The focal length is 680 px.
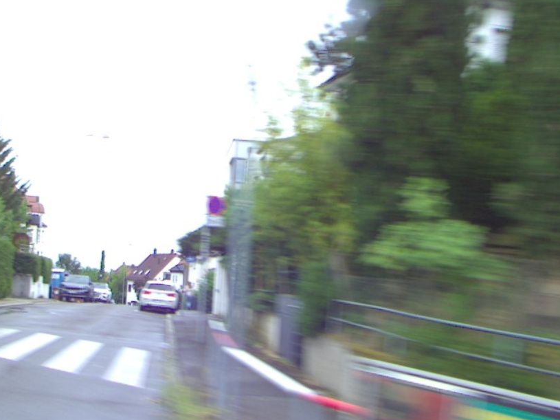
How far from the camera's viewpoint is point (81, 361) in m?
10.8

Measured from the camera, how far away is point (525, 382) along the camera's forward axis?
539 centimetres

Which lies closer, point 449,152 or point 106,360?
point 449,152

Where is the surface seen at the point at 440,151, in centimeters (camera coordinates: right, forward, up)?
(165, 771, 57)

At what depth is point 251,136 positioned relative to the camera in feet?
19.5

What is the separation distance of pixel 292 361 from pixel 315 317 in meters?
2.08

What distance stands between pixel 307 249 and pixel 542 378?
729cm

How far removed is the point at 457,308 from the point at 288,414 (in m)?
2.19

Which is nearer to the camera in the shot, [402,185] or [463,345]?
[463,345]

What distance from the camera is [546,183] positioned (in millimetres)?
6605

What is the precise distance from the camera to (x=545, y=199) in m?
6.63

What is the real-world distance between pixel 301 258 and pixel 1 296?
65.9 ft

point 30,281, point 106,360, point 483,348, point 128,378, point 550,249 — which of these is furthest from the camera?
point 30,281

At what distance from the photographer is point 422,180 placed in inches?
302

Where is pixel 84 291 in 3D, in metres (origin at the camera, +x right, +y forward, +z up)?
(-11.68, 39.23, -4.62)

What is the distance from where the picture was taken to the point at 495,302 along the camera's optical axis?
275 inches

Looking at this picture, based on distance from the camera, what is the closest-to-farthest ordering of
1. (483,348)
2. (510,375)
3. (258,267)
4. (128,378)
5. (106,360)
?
(510,375), (483,348), (128,378), (106,360), (258,267)

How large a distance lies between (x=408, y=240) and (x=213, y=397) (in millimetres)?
3023

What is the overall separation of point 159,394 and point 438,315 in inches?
154

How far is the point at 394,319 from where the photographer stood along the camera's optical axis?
24.7 ft

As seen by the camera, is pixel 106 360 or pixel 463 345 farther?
pixel 106 360

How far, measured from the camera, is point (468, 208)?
8.86 meters

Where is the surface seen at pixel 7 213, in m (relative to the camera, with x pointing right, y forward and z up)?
(-15.66, 37.41, -0.10)
